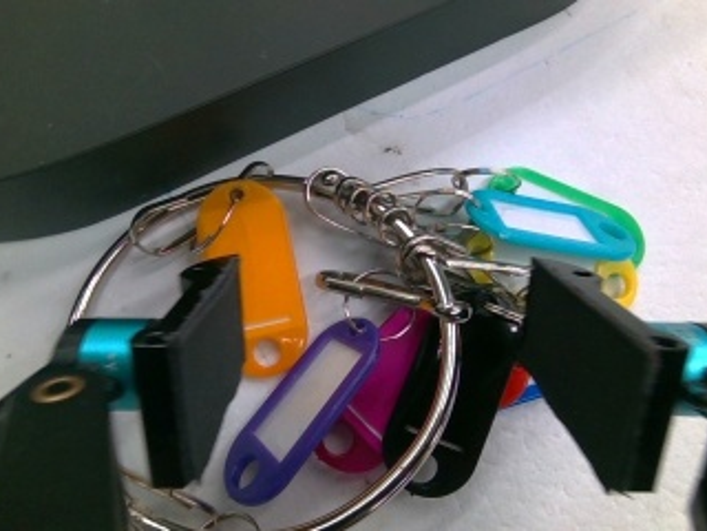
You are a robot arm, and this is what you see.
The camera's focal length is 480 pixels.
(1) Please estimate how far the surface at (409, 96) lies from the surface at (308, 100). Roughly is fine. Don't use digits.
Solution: four centimetres
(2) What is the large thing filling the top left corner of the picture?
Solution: It is a smooth, dark gray or black object with a thick edge, though exactly what it is isn't clear.
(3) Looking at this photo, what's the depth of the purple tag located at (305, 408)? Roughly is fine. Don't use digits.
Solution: eleven centimetres
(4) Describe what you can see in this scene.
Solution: A large metal ring holding several colorful plastic key tags lies on a pale surface. A large dark object with a smooth edge sits behind it. Two black gripper fingers reach in from the left and right sides.
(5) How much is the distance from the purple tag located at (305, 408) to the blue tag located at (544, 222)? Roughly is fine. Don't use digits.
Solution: eight centimetres
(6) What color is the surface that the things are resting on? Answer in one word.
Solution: White
